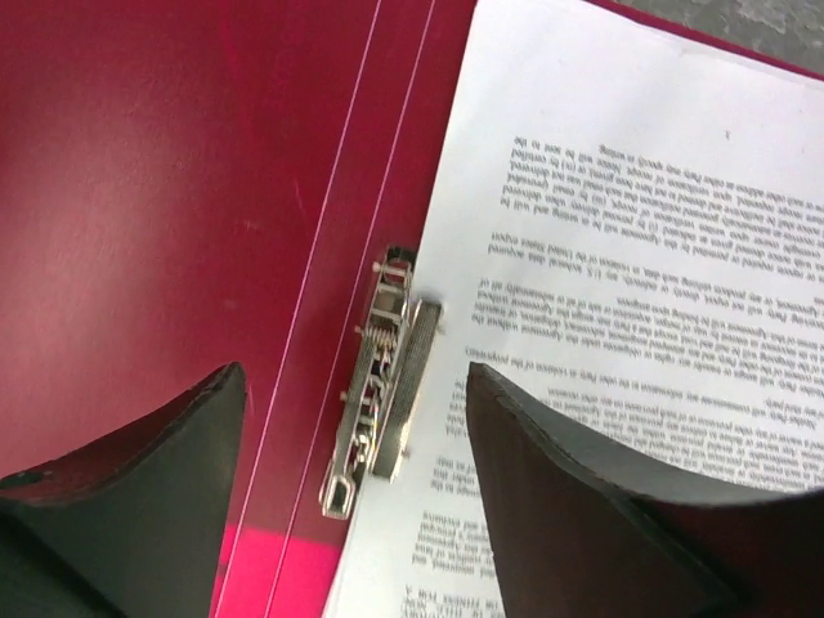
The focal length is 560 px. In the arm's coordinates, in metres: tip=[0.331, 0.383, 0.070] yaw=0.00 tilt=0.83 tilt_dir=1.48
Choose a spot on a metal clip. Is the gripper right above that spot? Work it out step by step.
Metal clip: pixel (397, 331)
Going straight down, the gripper lands at: (341, 348)
Gap right in the image ~ 0.020 m
Gap up in the image ~ 0.006 m
Image right, in the arm's axes = (cos(yaw), sin(yaw)) = (cos(0.00), sin(0.00)) = (1.000, 0.000)
Image up, in the arm's axes = (-sin(yaw), cos(yaw)) = (0.000, 1.000)
Move = gap right * image right + gap up * image up = 0.020 * (1.000, 0.000) + 0.006 * (0.000, 1.000) = (0.020, 0.006) m
Target = tip + move = (0.331, 0.383) + (0.020, 0.006) = (0.351, 0.389) m
Distance to move = sqrt(0.020**2 + 0.006**2) = 0.021 m
Lined up (within 0.02 m)? 0.021 >= 0.02, so no
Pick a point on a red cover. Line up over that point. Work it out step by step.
Red cover: pixel (124, 174)
Going straight down, the gripper lands at: (341, 348)
Gap right in the image ~ -0.076 m
Gap up in the image ~ 0.062 m
Image right, in the arm's axes = (cos(yaw), sin(yaw)) = (cos(0.00), sin(0.00)) = (1.000, 0.000)
Image up, in the arm's axes = (-sin(yaw), cos(yaw)) = (0.000, 1.000)
Move = gap right * image right + gap up * image up = -0.076 * (1.000, 0.000) + 0.062 * (0.000, 1.000) = (-0.076, 0.062) m
Target = tip + move = (0.331, 0.383) + (-0.076, 0.062) = (0.255, 0.445) m
Distance to move = sqrt((-0.076)**2 + 0.062**2) = 0.098 m
Lined up already (within 0.02 m)? 0.098 >= 0.02, so no
